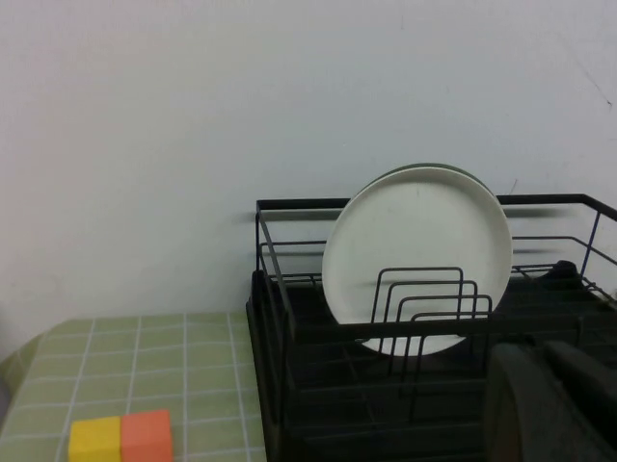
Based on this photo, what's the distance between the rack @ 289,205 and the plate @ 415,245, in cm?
16.7 cm
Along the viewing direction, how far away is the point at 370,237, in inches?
23.1 in
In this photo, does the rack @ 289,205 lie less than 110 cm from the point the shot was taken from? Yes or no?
yes
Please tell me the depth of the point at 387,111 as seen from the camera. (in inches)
26.1 in
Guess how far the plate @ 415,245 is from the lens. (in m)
0.601 m
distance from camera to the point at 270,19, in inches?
23.7 in
